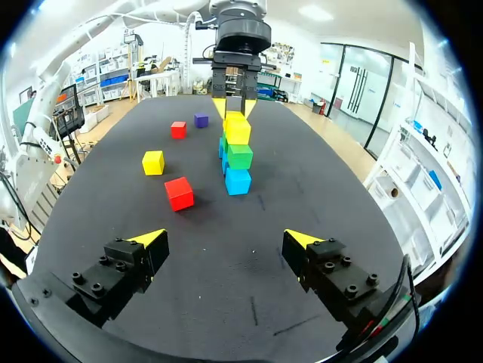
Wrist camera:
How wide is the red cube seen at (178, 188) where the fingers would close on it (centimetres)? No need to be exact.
3 centimetres.
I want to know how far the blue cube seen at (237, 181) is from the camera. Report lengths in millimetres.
223 millimetres.
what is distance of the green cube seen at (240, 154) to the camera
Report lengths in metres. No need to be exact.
0.22 metres.
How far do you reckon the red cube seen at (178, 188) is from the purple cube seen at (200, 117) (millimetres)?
250 millimetres.
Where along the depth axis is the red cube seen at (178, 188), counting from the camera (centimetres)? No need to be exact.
20 centimetres.
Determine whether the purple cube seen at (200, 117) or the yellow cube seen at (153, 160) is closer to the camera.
The yellow cube.
